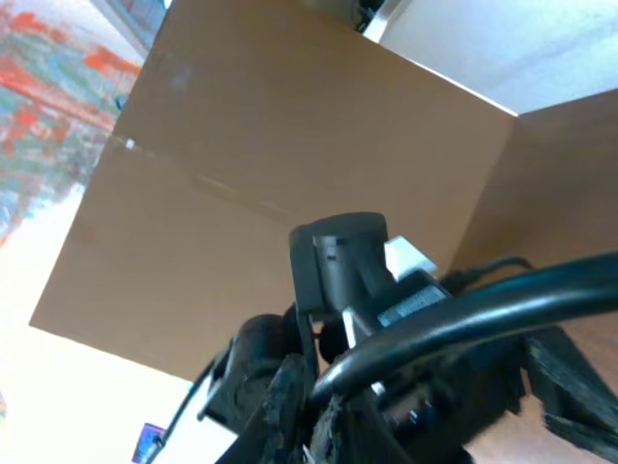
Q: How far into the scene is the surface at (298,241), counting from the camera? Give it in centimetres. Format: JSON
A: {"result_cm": 29}
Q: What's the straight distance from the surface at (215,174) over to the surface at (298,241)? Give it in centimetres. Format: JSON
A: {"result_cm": 61}
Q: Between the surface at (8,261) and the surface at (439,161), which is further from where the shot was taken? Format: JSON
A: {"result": "surface at (8,261)"}
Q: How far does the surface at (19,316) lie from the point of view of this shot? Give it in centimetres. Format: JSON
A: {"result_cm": 227}
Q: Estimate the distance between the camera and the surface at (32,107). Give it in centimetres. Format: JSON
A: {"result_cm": 224}
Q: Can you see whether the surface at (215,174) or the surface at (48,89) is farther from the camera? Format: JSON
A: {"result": "surface at (48,89)"}
